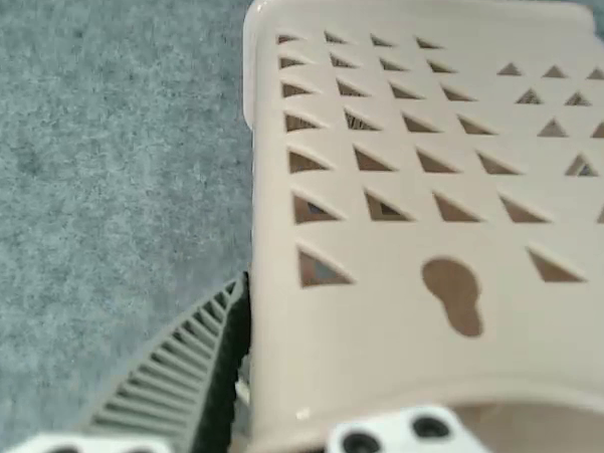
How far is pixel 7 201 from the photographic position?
211 mm

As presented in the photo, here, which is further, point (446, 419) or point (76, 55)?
point (76, 55)

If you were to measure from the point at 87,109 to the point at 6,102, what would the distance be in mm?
37

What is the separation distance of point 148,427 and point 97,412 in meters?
0.011

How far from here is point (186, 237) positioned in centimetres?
21.6

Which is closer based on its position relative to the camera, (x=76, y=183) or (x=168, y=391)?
(x=168, y=391)

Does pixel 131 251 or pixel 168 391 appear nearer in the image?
pixel 168 391

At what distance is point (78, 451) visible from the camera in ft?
0.231

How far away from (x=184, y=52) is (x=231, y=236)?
0.307 ft

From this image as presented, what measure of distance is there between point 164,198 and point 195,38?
3.19 inches

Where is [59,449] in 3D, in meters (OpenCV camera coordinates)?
(-0.038, 0.035, 0.071)

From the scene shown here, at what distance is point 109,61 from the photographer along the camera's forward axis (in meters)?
0.221

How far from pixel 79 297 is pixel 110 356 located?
0.030m

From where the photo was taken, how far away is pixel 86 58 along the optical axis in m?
0.220

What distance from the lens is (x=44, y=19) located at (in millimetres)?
220

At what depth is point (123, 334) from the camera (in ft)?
0.688

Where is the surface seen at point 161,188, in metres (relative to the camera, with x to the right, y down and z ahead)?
(-0.067, -0.018, 0.218)

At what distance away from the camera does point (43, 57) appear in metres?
0.218

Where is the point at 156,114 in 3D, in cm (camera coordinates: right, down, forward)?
(-7.1, -5.4, 22.1)

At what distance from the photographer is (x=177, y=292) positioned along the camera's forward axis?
0.699 feet

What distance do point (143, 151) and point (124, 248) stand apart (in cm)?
4.7
